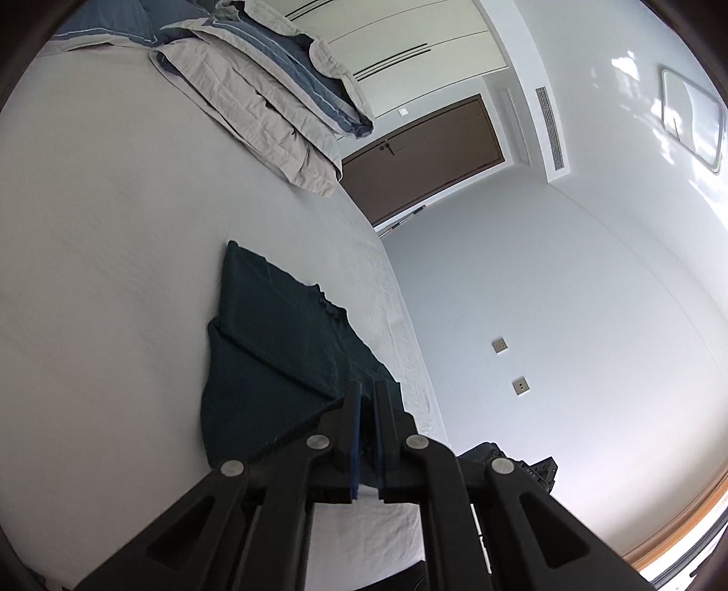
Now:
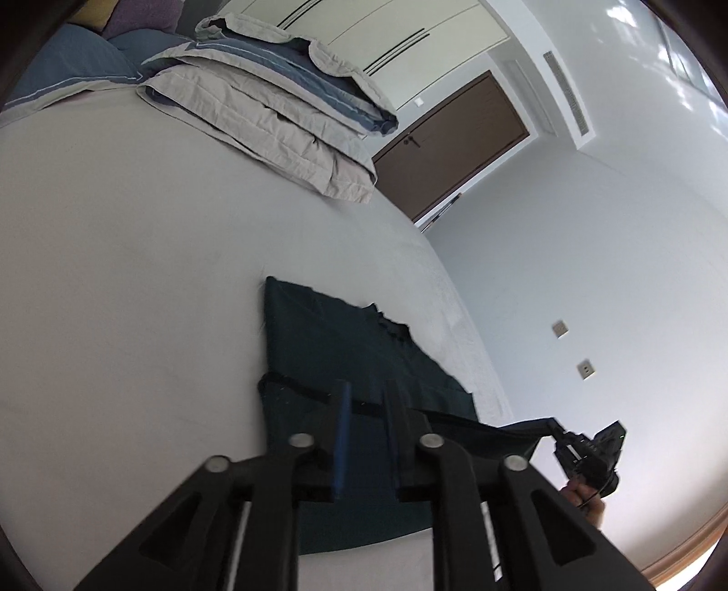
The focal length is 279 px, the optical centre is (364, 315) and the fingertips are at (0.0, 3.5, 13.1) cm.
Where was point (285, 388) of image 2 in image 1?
[229, 333]
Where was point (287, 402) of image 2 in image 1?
[227, 348]
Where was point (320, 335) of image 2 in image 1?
[265, 297]
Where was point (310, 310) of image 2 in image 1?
[261, 275]
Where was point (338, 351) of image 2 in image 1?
[279, 314]
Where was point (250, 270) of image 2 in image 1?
[216, 232]
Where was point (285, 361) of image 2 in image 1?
[233, 312]
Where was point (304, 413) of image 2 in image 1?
[238, 361]
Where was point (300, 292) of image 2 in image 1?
[255, 260]
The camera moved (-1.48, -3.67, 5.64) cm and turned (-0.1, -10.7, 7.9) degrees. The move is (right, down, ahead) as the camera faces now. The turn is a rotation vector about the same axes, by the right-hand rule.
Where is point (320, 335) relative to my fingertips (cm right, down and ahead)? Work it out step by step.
In image 1: (265, 297)
Lens distortion: small
Without the rotation = (265, 297) rotated by (0.1, 10.7, -7.9) degrees = (319, 307)
Disparity in y = 307 − 335 = -28 px
Pixels from centre = 307 − 315 = -8 px
Depth = (focal length × move down − pixels from centre × move ahead) / disparity = (279 × (-3.67) − (-8) × 5.64) / (-28) = (-1023.93 − (-45.12)) / (-28) = -978.81 / (-28) = 35.0 cm
Right of the camera = (x − centre x) × depth / focal length = (320 − 364) × 35.0 / 279 = -5.5 cm
Down from the camera = (y − centre y) × depth / focal length = (335 − 315) × 35.0 / 279 = 2.5 cm
From the fingertips = (right, down, depth) − fingertips = (-5.5, 2.5, 35.0) − (0.0, 3.5, 13.1) = (-5.5, -1.0, 21.9) cm
Would closing now pinch that exact spot? no
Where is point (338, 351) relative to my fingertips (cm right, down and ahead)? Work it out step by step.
In image 1: (279, 314)
Lens distortion: small
Without the rotation = (279, 314) rotated by (0.1, 10.7, -7.9) degrees = (334, 321)
Disparity in y = 321 − 351 = -30 px
Pixels from centre = 321 − 315 = 6 px
Depth = (focal length × move down − pixels from centre × move ahead) / disparity = (279 × (-3.67) − 6 × 5.64) / (-30) = (-1023.93 − 33.84) / (-30) = -1057.77 / (-30) = 35.3 cm
Right of the camera = (x − centre x) × depth / focal length = (338 − 364) × 35.3 / 279 = -3.3 cm
Down from the camera = (y − centre y) × depth / focal length = (351 − 315) × 35.3 / 279 = 4.6 cm
From the fingertips = (right, down, depth) − fingertips = (-3.3, 4.6, 35.3) − (0.0, 3.5, 13.1) = (-3.3, 1.1, 22.2) cm
Would closing now pinch that exact spot? no
